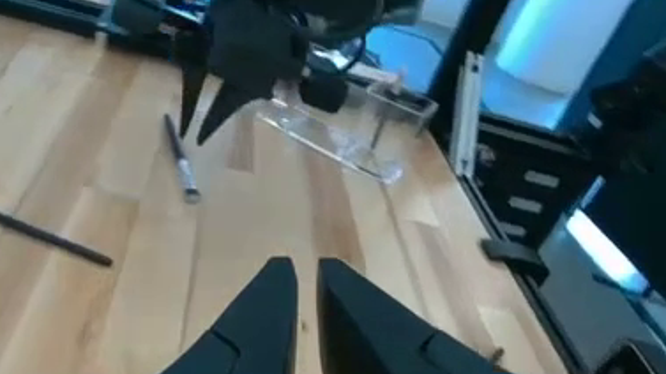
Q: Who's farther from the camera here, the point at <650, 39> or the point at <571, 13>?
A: I think the point at <571, 13>.
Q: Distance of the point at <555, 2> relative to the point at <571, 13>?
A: I get 0.11 m.
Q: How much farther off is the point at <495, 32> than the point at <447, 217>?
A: The gap is 0.13 m.
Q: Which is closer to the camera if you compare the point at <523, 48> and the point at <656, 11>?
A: The point at <656, 11> is nearer.
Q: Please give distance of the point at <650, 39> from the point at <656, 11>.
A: Best guess: 0.12 m.
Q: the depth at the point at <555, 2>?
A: Its depth is about 3.58 m.
